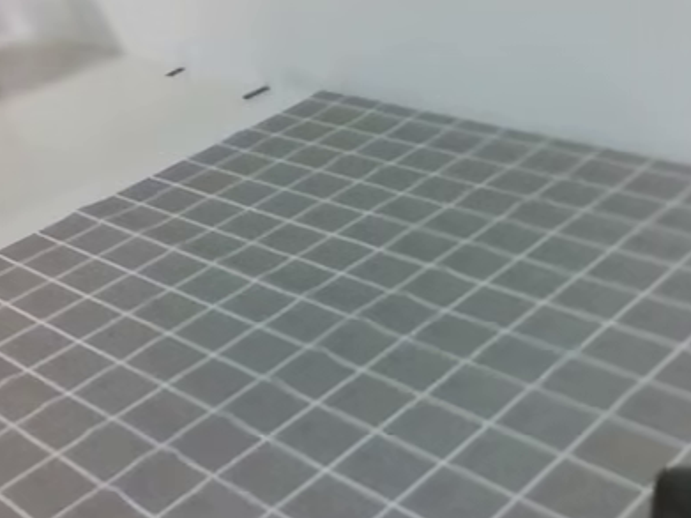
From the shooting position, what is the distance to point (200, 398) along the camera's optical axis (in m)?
0.628

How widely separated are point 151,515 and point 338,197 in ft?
1.222

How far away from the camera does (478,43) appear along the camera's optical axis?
91.8 centimetres

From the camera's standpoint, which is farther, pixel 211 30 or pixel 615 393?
pixel 211 30

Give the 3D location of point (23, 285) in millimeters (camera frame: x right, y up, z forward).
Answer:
(-234, -20, 790)

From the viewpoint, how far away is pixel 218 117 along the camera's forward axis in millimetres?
1063

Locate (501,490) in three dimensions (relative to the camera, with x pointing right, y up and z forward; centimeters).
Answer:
(7.7, -11.4, 52.3)

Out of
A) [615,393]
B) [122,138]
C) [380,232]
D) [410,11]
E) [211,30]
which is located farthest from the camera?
[211,30]

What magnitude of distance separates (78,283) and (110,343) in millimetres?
99

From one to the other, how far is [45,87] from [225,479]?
77.6 cm

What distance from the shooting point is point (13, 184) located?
38.41 inches

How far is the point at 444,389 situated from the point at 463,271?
0.446ft

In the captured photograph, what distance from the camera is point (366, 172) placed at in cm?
88.9

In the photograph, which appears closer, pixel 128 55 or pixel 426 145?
pixel 426 145

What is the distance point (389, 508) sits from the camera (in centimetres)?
52.1

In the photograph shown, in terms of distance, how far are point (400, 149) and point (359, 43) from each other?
14.9 cm

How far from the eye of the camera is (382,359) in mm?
639

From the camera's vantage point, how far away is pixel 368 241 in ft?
2.562

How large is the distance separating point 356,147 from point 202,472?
43.7 cm

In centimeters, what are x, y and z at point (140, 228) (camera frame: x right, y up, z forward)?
(-16.1, 2.3, 85.0)

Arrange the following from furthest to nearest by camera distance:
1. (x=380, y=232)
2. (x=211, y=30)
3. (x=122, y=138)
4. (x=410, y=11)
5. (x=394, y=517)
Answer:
(x=211, y=30), (x=122, y=138), (x=410, y=11), (x=380, y=232), (x=394, y=517)

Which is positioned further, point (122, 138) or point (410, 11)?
point (122, 138)

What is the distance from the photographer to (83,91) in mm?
1195
